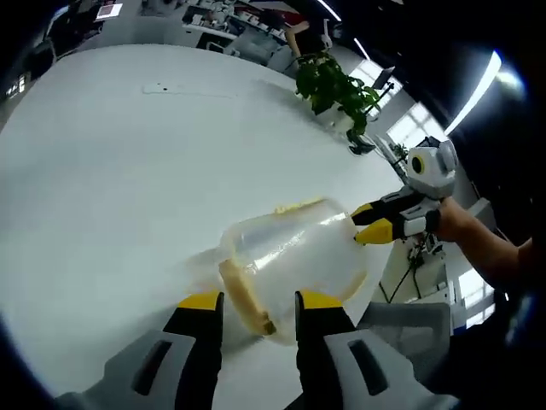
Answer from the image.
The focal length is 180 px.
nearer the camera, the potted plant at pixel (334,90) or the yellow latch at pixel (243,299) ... The yellow latch
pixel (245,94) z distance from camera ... 18 in
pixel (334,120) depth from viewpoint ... 24 in
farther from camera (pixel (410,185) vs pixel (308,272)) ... Pixel (410,185)
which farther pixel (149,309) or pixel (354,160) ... Pixel (354,160)
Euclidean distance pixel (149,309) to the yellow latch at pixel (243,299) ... 4 in
